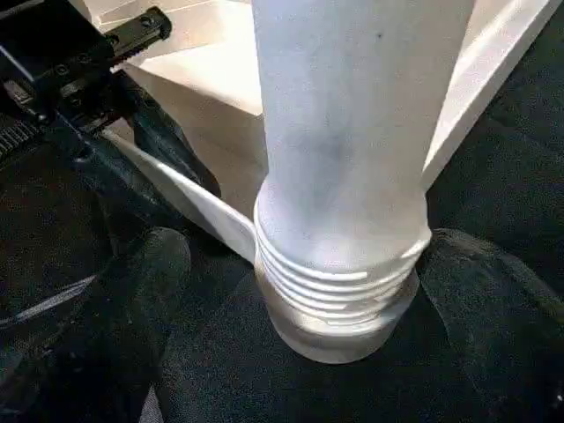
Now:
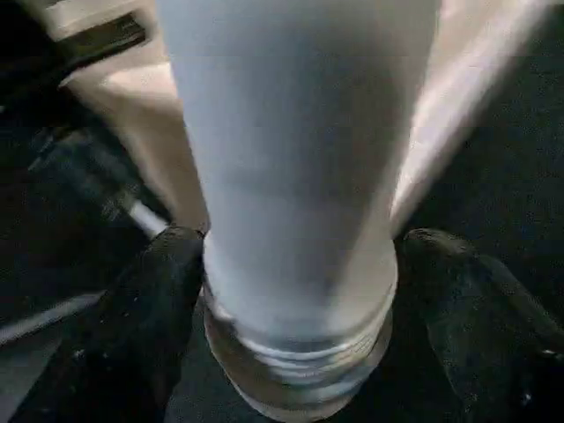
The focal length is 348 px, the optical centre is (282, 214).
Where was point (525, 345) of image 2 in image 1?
on the gripper
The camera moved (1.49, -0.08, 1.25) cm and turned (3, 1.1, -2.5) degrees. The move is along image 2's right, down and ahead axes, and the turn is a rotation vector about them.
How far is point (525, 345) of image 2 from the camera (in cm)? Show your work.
In image 1: it moves with the camera, so can't triangulate
Depth ≈ 5.8 cm
